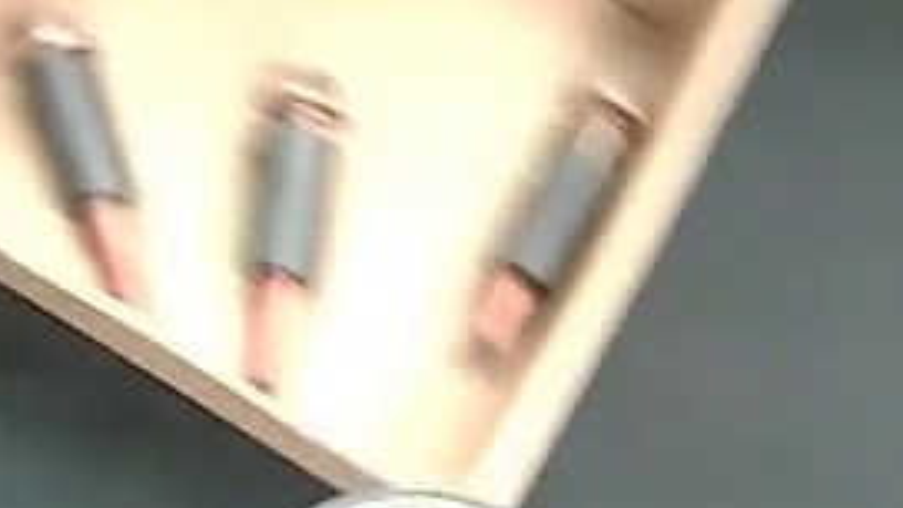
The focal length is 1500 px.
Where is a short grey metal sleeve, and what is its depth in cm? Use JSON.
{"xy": [61, 78], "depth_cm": 33.8}
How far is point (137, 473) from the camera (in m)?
0.347
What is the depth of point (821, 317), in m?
0.394
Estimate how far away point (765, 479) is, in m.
0.380
